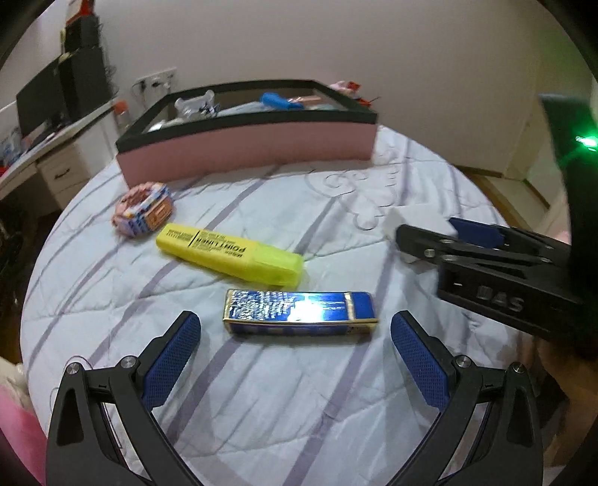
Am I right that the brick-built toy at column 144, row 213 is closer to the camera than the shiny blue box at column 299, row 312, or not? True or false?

False.

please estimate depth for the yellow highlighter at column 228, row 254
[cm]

About 13.1cm.

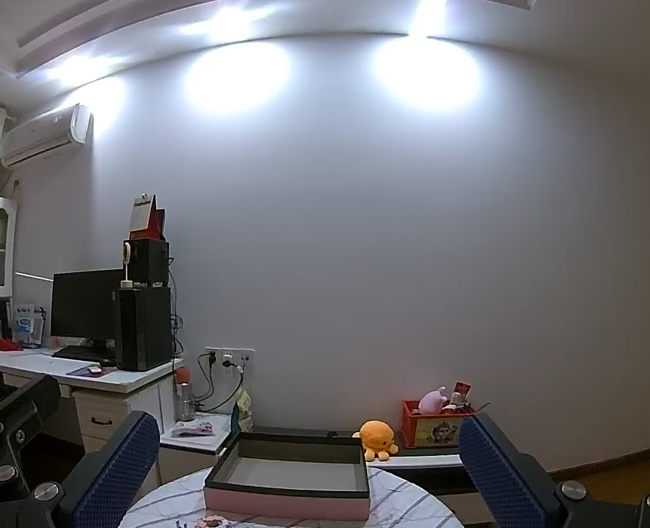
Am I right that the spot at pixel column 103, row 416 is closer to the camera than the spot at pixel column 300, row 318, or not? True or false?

True.

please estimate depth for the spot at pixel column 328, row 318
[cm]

About 163.8cm.

